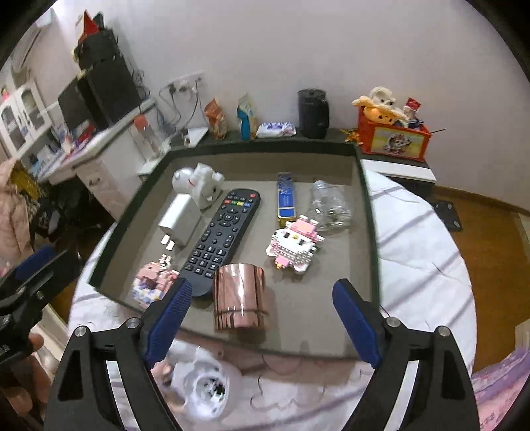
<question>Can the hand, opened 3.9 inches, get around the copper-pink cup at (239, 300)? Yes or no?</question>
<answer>Yes</answer>
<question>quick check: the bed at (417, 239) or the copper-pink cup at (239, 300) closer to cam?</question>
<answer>copper-pink cup</answer>
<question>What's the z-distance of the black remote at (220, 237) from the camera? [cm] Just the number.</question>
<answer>21.7</answer>
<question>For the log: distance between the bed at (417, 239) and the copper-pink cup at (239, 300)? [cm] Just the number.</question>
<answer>20.9</answer>
